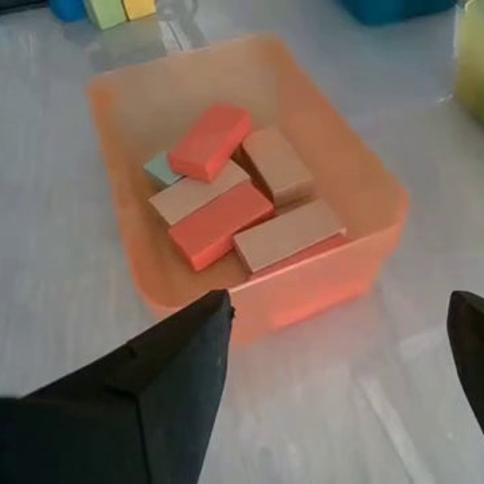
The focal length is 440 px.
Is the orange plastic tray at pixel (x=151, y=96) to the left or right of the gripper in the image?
Left
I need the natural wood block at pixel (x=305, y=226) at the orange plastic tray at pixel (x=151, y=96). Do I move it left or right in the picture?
Left
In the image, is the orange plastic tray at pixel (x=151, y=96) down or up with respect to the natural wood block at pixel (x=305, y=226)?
Up
